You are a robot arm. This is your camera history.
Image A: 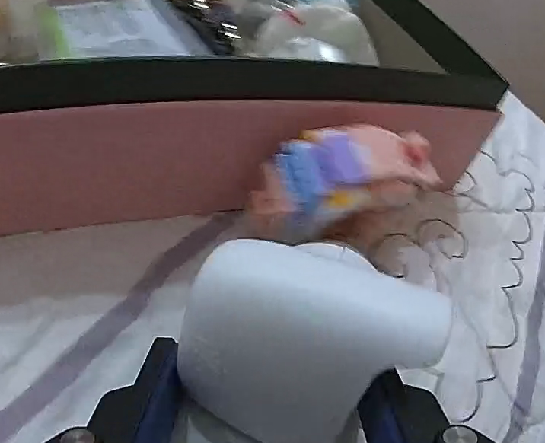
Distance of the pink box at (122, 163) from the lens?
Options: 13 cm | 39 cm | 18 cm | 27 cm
13 cm
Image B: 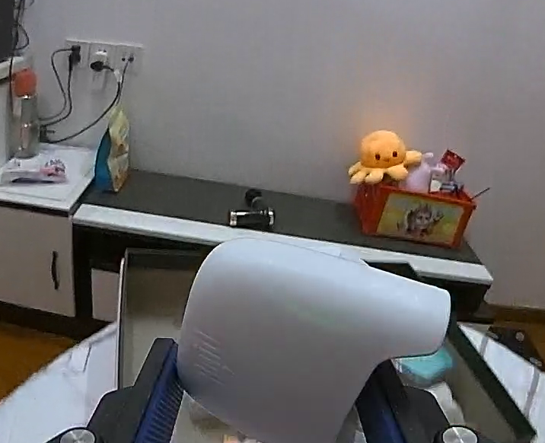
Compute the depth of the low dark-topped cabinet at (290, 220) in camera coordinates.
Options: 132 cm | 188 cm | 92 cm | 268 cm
132 cm
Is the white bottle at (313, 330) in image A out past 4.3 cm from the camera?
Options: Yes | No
Yes
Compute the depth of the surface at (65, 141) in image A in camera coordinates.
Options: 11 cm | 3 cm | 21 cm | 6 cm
11 cm
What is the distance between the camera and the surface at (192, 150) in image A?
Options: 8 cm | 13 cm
13 cm
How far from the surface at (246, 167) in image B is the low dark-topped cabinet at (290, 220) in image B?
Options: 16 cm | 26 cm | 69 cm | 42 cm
26 cm
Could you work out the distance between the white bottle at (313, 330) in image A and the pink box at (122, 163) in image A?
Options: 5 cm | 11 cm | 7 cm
7 cm
